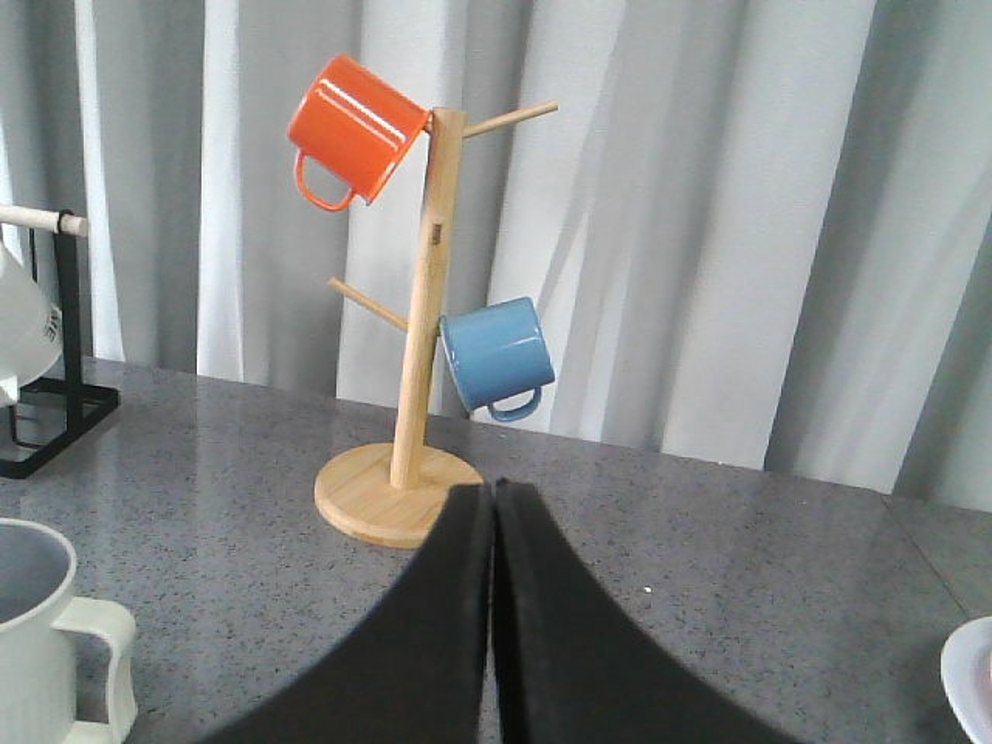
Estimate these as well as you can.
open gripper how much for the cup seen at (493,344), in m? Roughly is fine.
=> I'd say 0.07 meters.
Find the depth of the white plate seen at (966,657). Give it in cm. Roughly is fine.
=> The white plate seen at (966,657) sits about 45 centimeters away.
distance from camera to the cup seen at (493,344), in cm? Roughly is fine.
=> The cup seen at (493,344) sits about 52 centimeters away.
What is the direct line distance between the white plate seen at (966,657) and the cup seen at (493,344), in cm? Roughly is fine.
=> It's about 34 centimeters.
